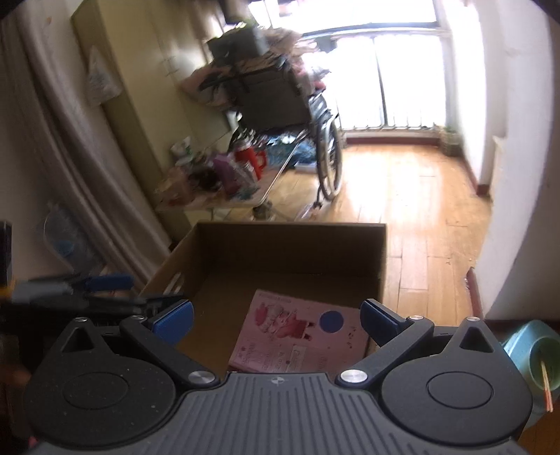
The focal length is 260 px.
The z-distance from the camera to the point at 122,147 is 959 millimetres.
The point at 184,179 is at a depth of 970 millimetres.
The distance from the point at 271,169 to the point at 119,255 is 785 millimetres.
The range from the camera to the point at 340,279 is 422 millimetres.
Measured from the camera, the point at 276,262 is 460 millimetres away.
